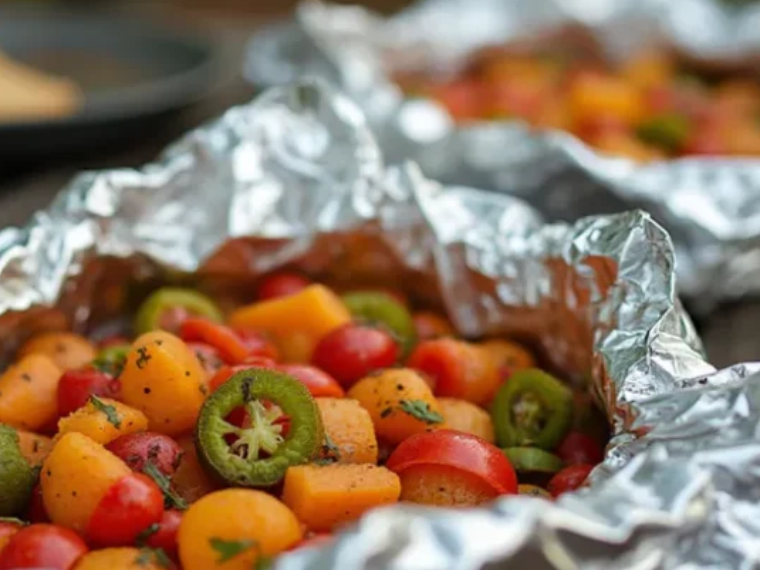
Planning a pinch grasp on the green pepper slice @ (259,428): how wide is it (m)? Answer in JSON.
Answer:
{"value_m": 0.031}
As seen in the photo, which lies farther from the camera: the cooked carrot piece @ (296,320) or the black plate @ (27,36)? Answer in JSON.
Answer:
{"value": "black plate"}
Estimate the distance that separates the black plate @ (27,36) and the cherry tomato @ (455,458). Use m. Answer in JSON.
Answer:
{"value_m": 0.610}
